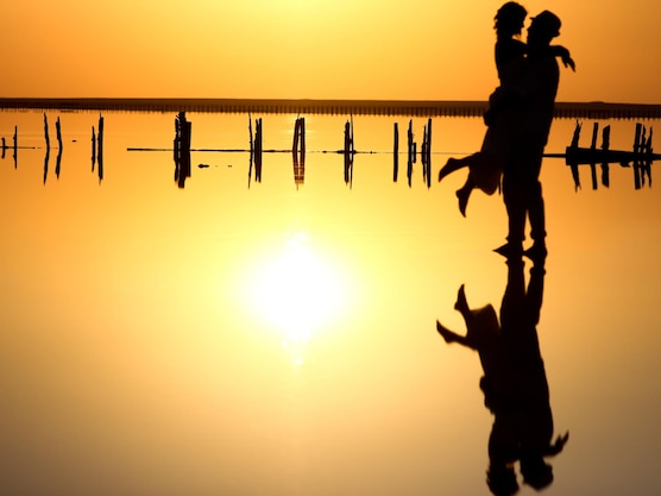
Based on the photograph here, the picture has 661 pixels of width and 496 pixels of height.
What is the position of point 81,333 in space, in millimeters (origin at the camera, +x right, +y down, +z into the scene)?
(-1299, 446, 8014)

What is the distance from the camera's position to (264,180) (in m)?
27.6

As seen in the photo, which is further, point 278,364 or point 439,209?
point 439,209

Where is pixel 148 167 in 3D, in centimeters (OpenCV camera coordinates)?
(-388, -172, 3269)

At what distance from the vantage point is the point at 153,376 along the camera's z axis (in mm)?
6654

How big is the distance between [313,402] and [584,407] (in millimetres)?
1061

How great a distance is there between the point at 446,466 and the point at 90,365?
2433 mm

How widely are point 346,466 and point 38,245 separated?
872cm

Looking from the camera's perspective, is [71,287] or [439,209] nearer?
[71,287]

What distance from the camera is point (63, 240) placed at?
1370 cm

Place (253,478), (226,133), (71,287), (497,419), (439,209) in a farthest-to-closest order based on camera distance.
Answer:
1. (226,133)
2. (439,209)
3. (71,287)
4. (497,419)
5. (253,478)

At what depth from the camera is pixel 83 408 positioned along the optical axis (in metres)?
5.89

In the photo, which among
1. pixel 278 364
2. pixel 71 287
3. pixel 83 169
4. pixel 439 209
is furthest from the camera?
pixel 83 169

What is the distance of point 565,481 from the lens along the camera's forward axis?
15.7 ft

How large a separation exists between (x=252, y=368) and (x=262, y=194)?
15670 mm

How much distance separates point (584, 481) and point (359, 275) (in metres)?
6.27

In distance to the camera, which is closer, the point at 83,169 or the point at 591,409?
the point at 591,409

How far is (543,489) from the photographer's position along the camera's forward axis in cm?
468

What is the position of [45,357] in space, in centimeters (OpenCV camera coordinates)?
(-133, 51, 720)

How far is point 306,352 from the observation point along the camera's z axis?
7386mm

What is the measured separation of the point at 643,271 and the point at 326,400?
578 cm

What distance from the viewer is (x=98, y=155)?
128ft

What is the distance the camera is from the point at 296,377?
666cm
